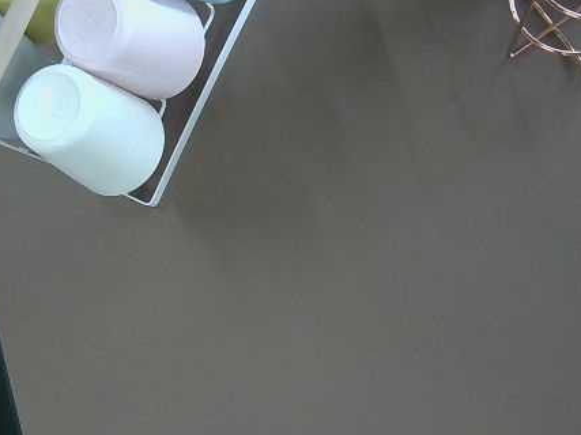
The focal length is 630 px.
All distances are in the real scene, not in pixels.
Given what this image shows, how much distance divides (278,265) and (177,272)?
3.41 inches

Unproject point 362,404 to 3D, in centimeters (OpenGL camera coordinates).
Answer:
(5.7, -14.8, -50.0)

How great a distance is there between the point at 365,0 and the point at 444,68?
87 mm

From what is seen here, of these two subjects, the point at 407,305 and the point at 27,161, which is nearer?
the point at 407,305

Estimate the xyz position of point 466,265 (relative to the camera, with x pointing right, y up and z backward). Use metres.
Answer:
(0.137, -0.038, -0.498)

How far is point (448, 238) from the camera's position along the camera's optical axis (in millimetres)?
501

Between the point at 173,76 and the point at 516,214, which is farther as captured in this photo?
the point at 516,214

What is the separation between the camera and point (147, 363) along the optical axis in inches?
20.82

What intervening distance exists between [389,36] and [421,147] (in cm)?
9.6

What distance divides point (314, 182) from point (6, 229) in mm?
280

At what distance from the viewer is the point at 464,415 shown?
48.7 centimetres

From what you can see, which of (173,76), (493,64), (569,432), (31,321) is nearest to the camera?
(173,76)

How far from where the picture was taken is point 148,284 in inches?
21.06

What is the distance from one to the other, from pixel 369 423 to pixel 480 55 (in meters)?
0.305

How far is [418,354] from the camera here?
49.7 centimetres

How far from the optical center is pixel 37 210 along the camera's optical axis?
55.6 cm

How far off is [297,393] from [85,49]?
30.3 cm

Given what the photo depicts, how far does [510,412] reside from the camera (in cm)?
48.2

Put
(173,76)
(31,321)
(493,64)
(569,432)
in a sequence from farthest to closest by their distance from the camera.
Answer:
(31,321)
(493,64)
(569,432)
(173,76)

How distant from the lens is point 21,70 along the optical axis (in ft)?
1.415

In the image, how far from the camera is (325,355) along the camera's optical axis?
0.507 meters

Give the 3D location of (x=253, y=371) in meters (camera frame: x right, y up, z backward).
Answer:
(-0.030, -0.127, -0.515)
